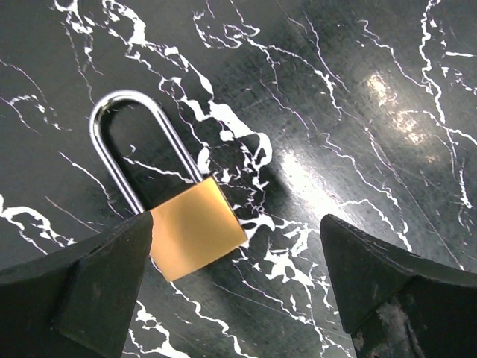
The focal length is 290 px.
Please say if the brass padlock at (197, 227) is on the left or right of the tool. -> Left.
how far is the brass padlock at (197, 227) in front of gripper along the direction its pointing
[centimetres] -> About 0.8 centimetres.
